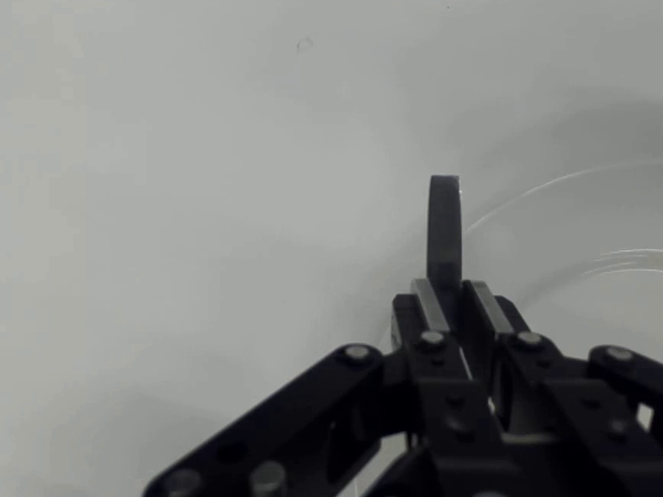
Prompt: Give me the range from the camera to the surface at (99, 457). A rough figure will do.
Response: 0.25 metres.

Prompt: Give me the range from the camera to the surface at (341, 358). A rough figure will do.
Response: 0.12 metres.

Prompt: Measure the surface at (361, 86) to the surface at (494, 433), straight line. A rough figure will do.
Response: 0.19 metres.

Prompt: Taking depth into account, what's the distance between the surface at (227, 313) and the surface at (81, 485)? A rough figure will do.
Response: 0.11 metres.

Prompt: What distance is the surface at (386, 72) from the camera at? A rough figure will do.
Response: 0.25 metres.

Prompt: Need depth of the surface at (227, 313) from the camera. A rough figure will do.
Response: 0.25 metres.

